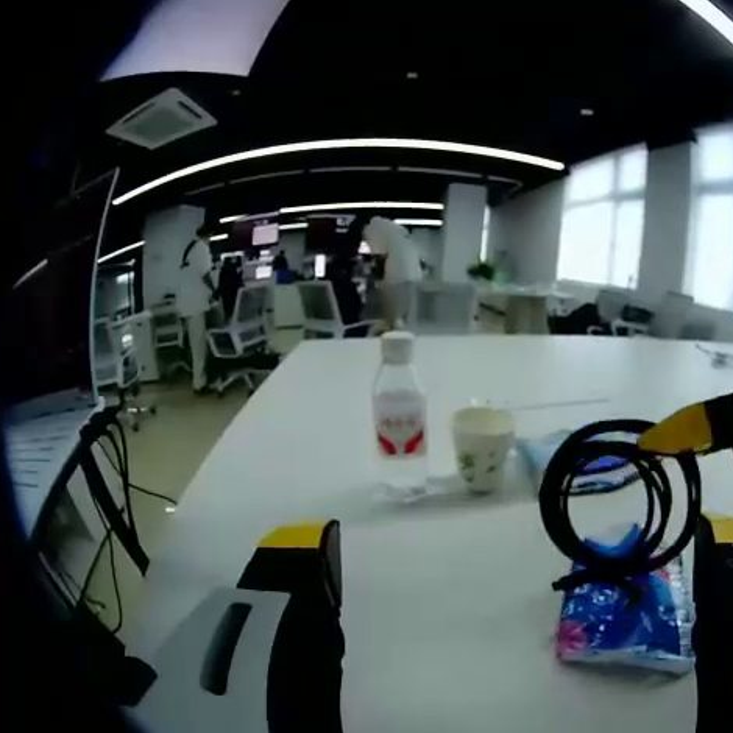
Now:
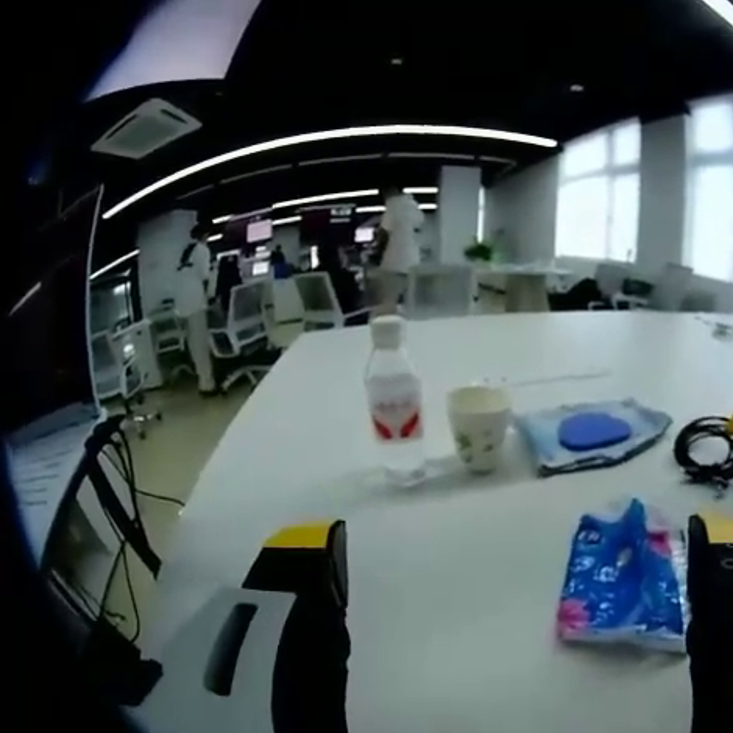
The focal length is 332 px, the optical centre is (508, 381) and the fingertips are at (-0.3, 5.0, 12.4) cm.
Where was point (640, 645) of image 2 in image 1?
[639, 665]
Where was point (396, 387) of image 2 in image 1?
[403, 404]
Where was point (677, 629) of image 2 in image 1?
[675, 650]
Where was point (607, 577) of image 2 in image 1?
[606, 600]
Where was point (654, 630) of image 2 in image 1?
[652, 651]
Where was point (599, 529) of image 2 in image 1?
[599, 553]
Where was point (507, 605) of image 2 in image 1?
[506, 625]
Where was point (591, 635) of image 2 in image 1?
[591, 656]
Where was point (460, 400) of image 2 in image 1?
[465, 420]
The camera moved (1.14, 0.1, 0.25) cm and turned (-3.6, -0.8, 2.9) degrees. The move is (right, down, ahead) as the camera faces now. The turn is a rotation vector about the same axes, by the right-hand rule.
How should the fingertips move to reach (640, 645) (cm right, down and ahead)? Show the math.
In image 1: (639, 665)
Lens distortion: too large to triangulate
Depth by eye: about 16.5 cm
Right of the camera: about 9.4 cm
Down from the camera: about 18.6 cm
From the fingertips = (right, down, depth) - fingertips = (9.4, 18.6, 16.5) - (-0.3, 5.0, 12.4) = (9.7, 13.6, 4.1) cm
If I closed now, would that point be between the fingertips? no
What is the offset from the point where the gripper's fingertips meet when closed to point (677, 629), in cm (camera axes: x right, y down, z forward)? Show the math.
In image 1: (675, 650)
Lens distortion: too large to triangulate
Depth by eye: about 16.9 cm
Right of the camera: about 12.4 cm
Down from the camera: about 18.2 cm
From the fingertips = (right, down, depth) - fingertips = (12.4, 18.2, 16.9) - (-0.3, 5.0, 12.4) = (12.7, 13.2, 4.5) cm
If I closed now, would that point be between the fingertips? no
